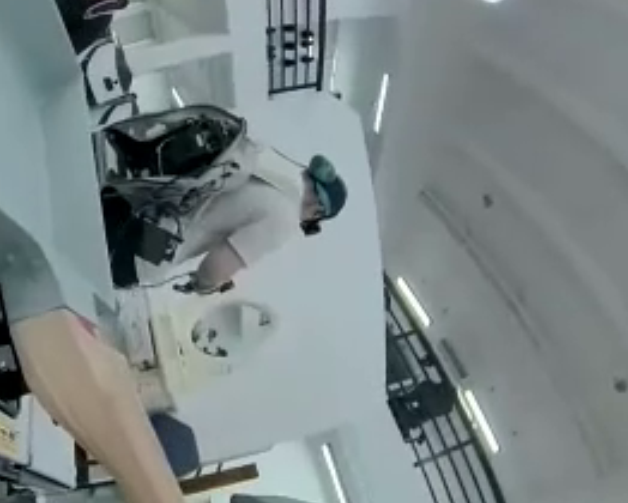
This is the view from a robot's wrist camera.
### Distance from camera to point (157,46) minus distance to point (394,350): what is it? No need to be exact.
Looks like -80 cm.

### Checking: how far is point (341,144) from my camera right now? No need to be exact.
The camera is 400 cm from point (341,144).

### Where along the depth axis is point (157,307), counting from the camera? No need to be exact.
Point (157,307) sits about 215 cm away.

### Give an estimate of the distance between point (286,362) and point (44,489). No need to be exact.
Estimated: 236 cm.

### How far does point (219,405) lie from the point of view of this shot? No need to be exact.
I'd estimate 211 cm.

